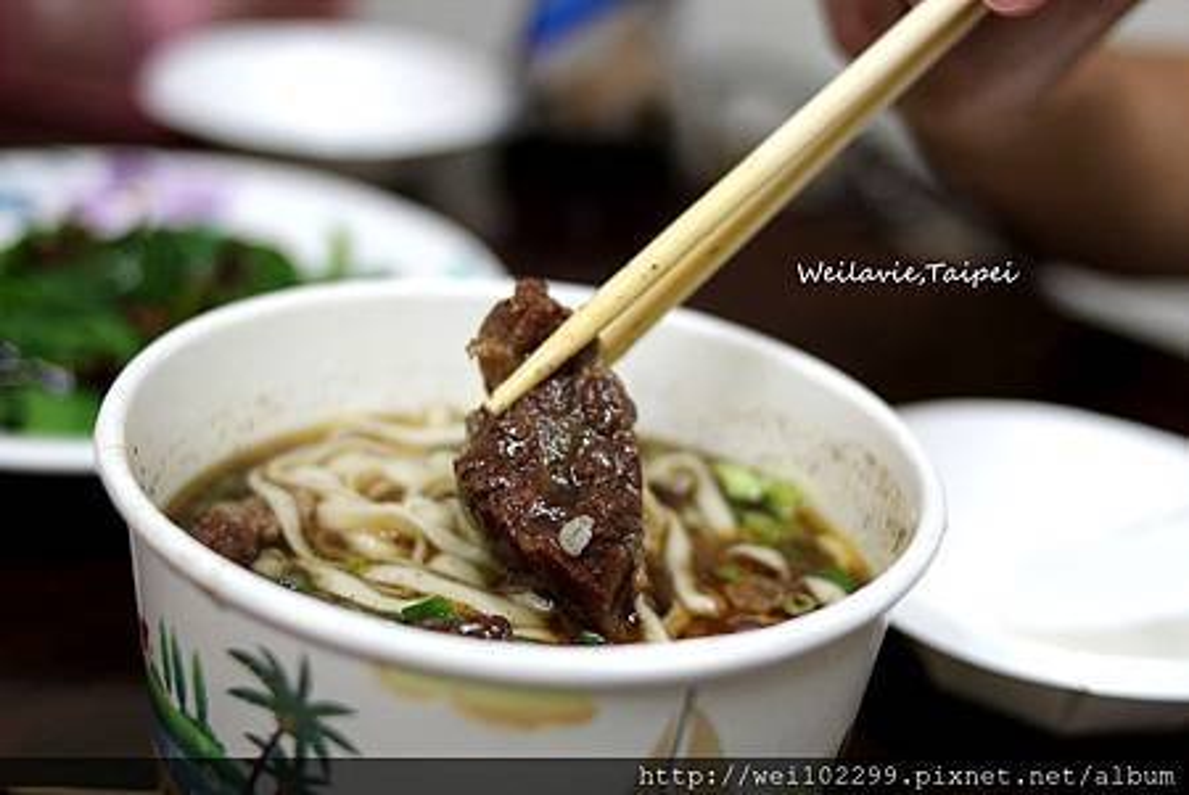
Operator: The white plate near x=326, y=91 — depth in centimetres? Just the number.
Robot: 87.9
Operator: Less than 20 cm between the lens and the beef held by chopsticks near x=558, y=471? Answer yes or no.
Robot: No.
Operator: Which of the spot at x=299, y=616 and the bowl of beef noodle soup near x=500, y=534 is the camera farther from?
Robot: bowl of beef noodle soup near x=500, y=534
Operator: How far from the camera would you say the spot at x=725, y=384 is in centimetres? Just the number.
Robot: 44.5
